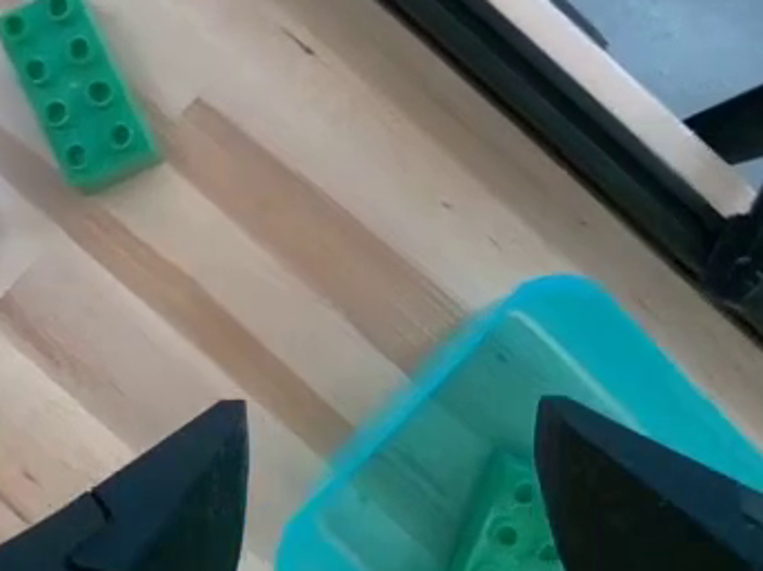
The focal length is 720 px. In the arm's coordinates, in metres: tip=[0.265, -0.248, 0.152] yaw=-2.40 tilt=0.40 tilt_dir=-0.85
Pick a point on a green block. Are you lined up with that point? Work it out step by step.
Green block: pixel (67, 76)
Going straight down, the gripper lands at: (356, 370)
Error right in the image: about -0.100 m
Error up in the image: about 0.101 m
Image right, in the arm's axes = (cos(yaw), sin(yaw)) = (cos(-2.40), sin(-2.40)) = (-0.737, -0.675)
Image up, in the arm's axes = (-sin(yaw), cos(yaw)) = (0.675, -0.737)
Move = error right * image right + error up * image up = -0.100 * (-0.737, -0.675) + 0.101 * (0.675, -0.737) = (0.142, -0.007) m
Target = tip + move = (0.265, -0.248) + (0.142, -0.007) = (0.407, -0.255) m
Length of the move = sqrt(0.142^2 + (-0.007)^2) = 0.142 m
Lined up (within 0.02 m)? 0.142 >= 0.02, so no
